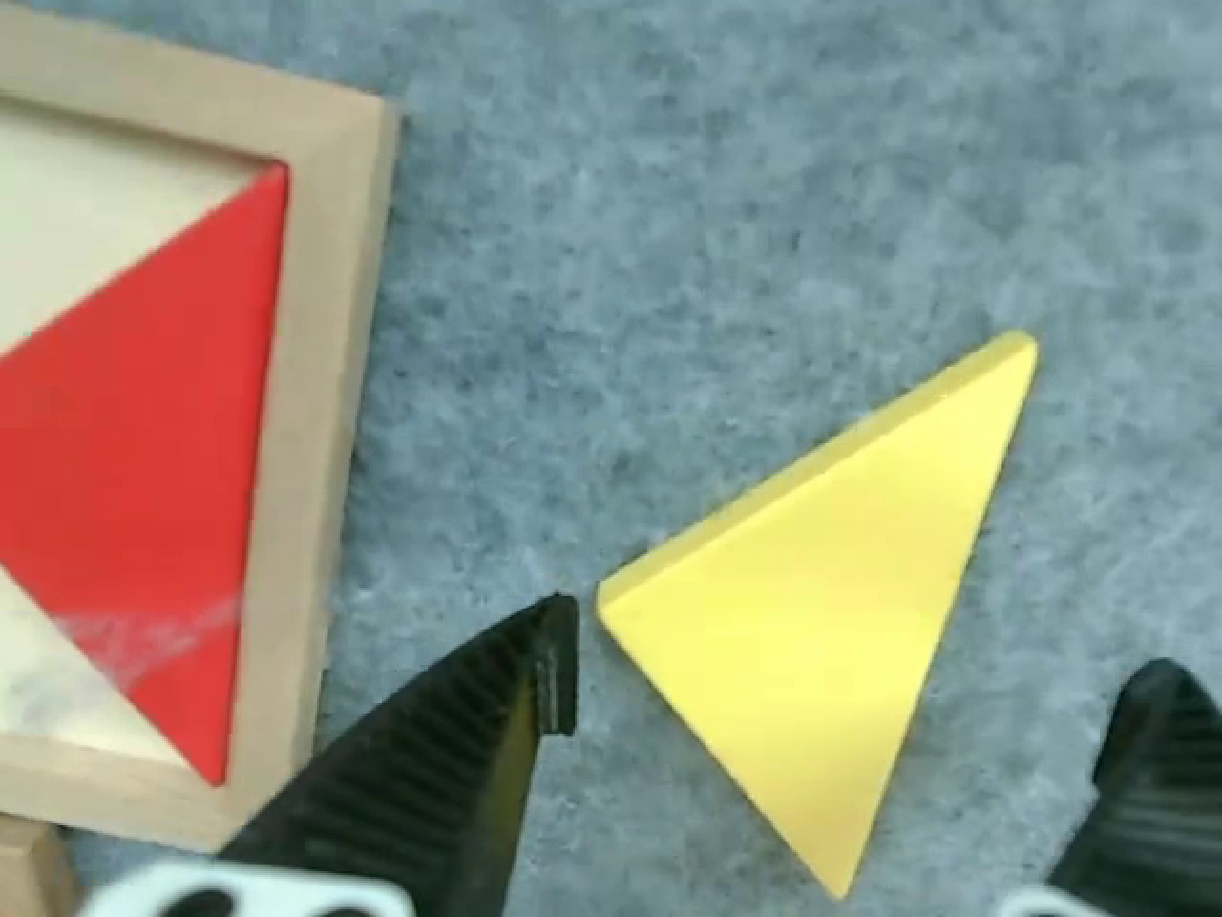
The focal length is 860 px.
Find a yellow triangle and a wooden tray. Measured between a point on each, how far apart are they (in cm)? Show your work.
Yellow triangle: pixel (821, 631), depth ≈ 12.5 cm
Wooden tray: pixel (325, 383), depth ≈ 11.2 cm
Gap across the image ≈ 7.6 cm
Depth gap = 12.5 - 11.2 = 1.3 cm
Straight-line distance = √(gap across the image² + depth gap²) = √(7.6² + 1.3²) = 7.7 cm
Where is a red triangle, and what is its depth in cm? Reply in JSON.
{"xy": [132, 423], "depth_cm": 11.4}
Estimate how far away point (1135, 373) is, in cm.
11.7
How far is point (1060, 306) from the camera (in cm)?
11.5
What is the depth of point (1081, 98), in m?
0.106
